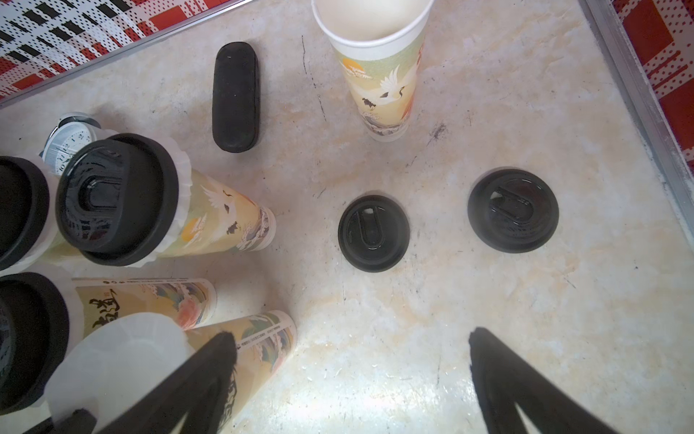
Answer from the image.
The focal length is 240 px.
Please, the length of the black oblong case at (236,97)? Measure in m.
0.163 metres
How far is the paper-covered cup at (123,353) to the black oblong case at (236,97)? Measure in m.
0.310 metres
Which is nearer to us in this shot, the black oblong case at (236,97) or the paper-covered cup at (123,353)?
the paper-covered cup
